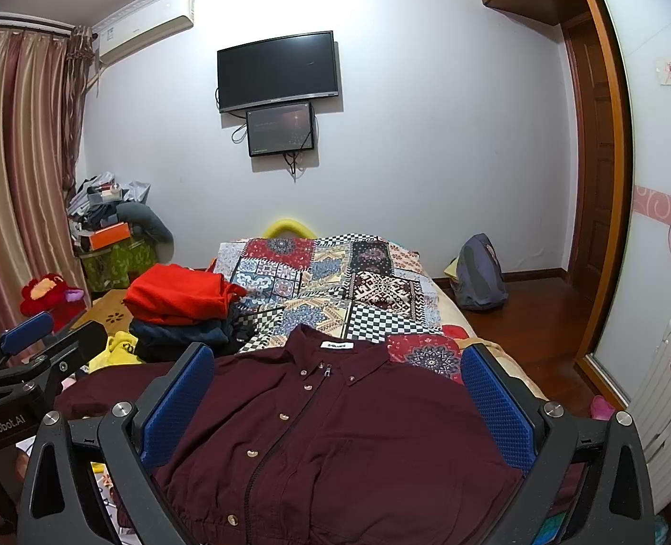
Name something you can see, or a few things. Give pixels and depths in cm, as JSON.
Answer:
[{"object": "patchwork bedspread", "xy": [339, 278], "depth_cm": 90.7}, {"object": "red garment", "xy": [178, 297], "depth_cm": 53.6}, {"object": "dark television", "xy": [277, 72], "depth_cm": 139.3}, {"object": "maroon jacket", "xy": [339, 435], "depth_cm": 33.4}, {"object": "grey backpack", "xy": [480, 274], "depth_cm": 160.2}]

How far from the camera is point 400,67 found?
1.41 meters

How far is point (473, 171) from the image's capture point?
1637 millimetres

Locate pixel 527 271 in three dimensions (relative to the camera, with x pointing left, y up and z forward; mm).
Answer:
(-1454, 0, 1882)

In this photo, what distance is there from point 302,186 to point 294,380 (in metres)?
1.43

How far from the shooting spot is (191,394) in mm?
88

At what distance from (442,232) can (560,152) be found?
1.15m

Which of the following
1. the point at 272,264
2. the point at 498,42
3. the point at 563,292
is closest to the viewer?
the point at 272,264

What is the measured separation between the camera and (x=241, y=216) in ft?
5.90

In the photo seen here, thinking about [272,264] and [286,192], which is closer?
[272,264]

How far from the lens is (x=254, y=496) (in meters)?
0.22

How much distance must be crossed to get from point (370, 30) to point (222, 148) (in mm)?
1191

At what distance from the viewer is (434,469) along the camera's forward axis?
264 millimetres

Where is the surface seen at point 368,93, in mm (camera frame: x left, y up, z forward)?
(-194, 1048, 1486)

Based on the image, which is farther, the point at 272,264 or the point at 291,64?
the point at 291,64

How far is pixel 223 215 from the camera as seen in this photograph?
179.8cm

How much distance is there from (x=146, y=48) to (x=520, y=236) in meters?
3.05

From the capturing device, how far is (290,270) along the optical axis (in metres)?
0.98
